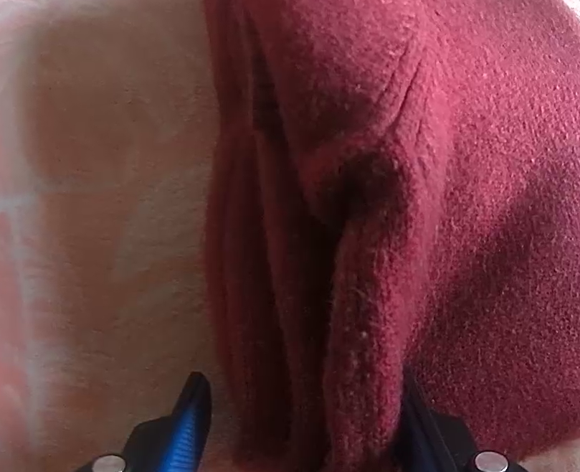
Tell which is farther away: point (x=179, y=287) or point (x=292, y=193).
point (x=179, y=287)

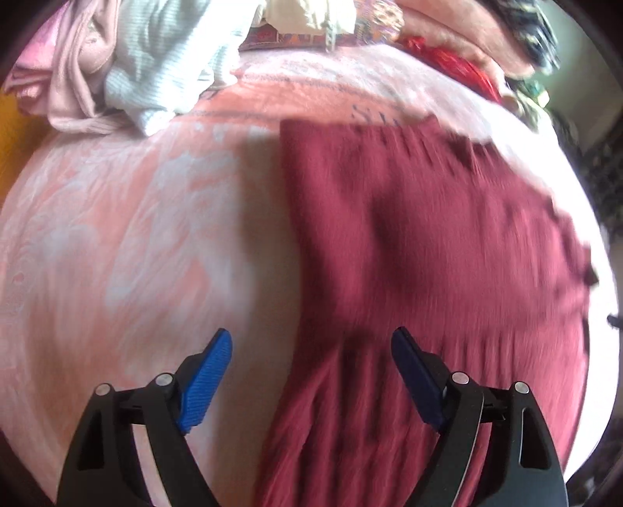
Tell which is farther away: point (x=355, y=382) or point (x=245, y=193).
point (x=245, y=193)

